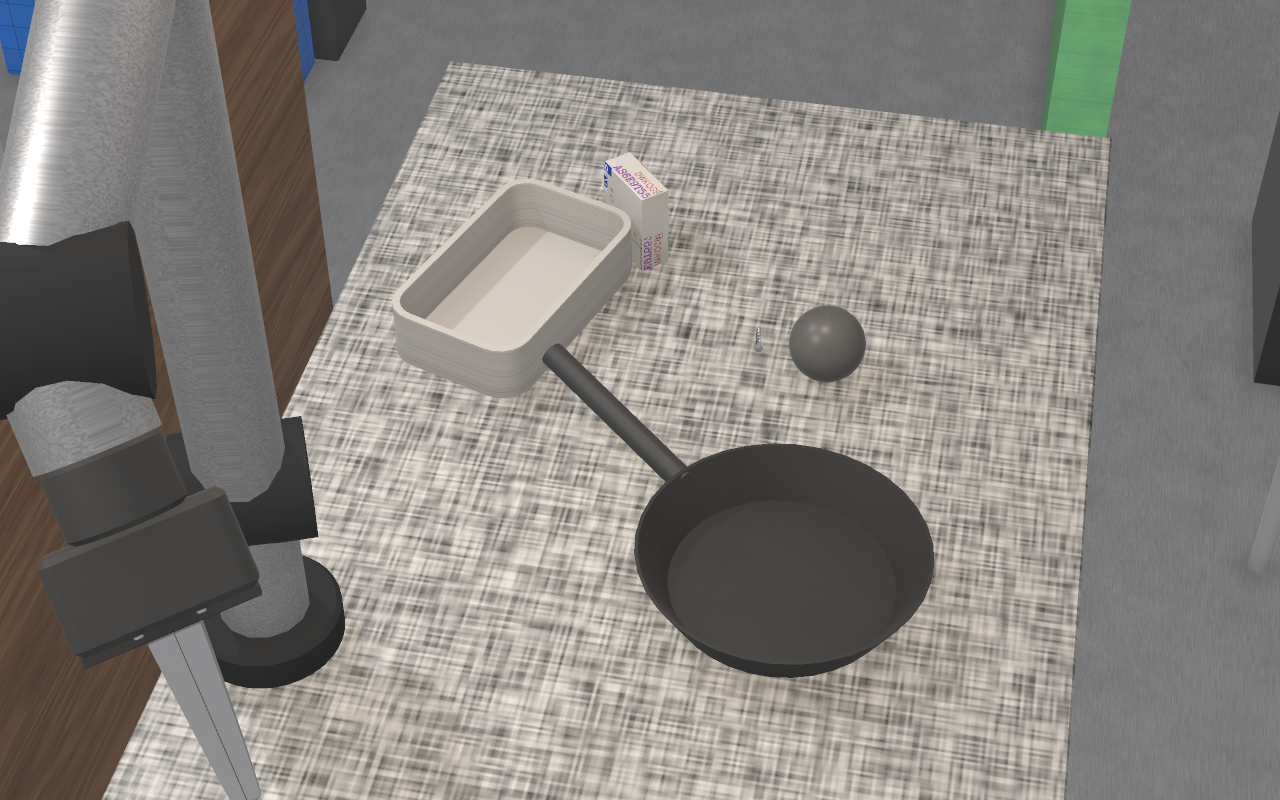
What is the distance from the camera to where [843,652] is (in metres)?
1.67

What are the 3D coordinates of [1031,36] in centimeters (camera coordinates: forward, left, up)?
(364.5, -67.4, 62.6)

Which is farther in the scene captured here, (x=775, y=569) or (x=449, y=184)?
(x=449, y=184)

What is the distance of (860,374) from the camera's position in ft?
6.26

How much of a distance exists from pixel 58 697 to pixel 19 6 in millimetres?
1862

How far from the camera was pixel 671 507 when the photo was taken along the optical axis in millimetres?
1747

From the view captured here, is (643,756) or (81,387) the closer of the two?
(81,387)

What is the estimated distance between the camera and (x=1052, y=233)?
80.95 inches

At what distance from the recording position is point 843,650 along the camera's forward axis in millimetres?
1669

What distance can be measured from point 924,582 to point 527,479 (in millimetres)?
359

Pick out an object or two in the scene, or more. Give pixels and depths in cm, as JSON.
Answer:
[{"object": "box", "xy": [640, 207], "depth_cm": 196.4}, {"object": "ball", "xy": [827, 343], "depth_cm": 185.3}]

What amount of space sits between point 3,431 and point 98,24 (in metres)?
0.72

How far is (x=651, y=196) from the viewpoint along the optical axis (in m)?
1.96

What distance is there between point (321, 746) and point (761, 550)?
395mm

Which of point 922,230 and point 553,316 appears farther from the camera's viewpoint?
point 922,230

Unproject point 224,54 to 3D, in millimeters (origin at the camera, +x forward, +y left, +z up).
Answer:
(2096, 412, 342)

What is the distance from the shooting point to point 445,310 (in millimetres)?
1969

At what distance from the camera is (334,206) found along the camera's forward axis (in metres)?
3.30
